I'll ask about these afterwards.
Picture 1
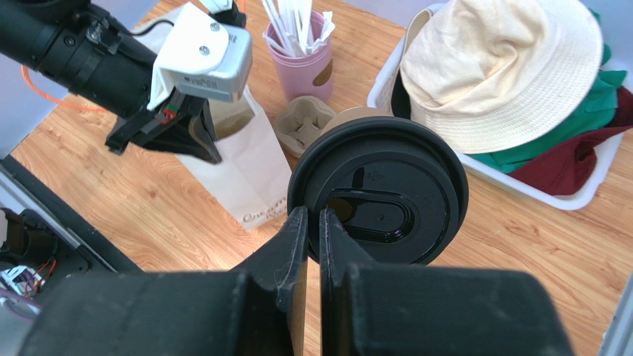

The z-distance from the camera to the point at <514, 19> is 39 cm.
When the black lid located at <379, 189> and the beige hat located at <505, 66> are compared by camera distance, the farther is the beige hat.
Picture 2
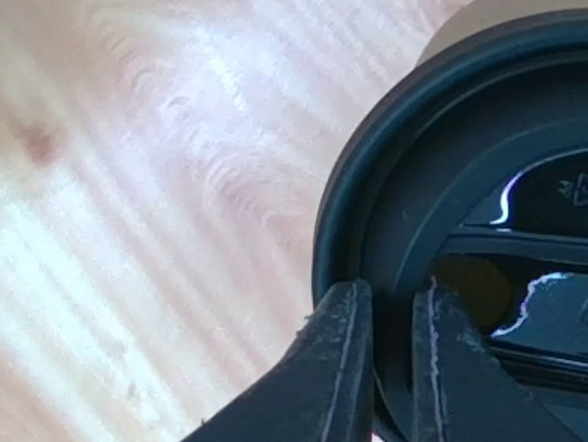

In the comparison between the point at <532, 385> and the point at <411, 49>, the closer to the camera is the point at <532, 385>.
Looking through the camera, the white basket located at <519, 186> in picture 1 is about 45 cm away.
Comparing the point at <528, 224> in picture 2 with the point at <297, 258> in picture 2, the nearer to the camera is the point at <528, 224> in picture 2.
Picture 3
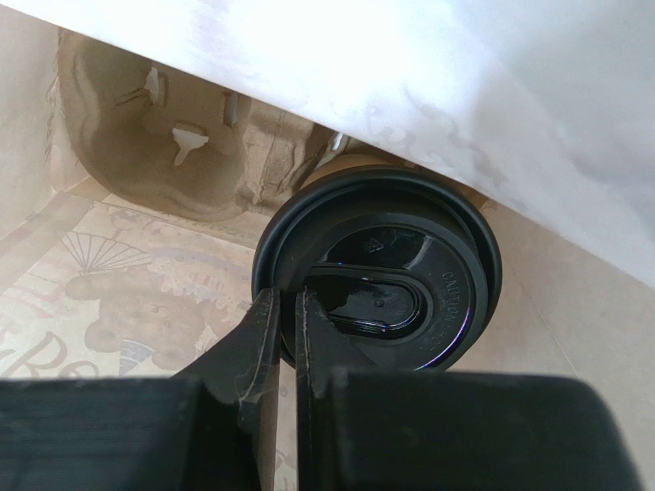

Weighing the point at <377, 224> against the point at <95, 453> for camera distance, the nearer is the point at <95, 453>.
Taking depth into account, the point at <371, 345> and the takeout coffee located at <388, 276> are 3 cm apart.
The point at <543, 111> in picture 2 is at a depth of 14 cm.
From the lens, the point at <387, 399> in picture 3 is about 3 cm away.
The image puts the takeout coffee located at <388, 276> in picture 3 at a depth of 15 cm.
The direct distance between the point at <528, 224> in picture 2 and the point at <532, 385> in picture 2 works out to 3 cm.
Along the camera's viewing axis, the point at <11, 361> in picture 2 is 40 cm out.
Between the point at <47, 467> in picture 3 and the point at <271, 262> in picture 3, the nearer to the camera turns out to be the point at <47, 467> in picture 3.
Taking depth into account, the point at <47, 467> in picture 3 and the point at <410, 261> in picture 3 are 13 cm apart.
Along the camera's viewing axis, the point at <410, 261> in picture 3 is 15 cm out.
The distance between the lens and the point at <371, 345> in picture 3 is 16 cm.
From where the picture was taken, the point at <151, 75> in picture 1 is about 24 cm away.
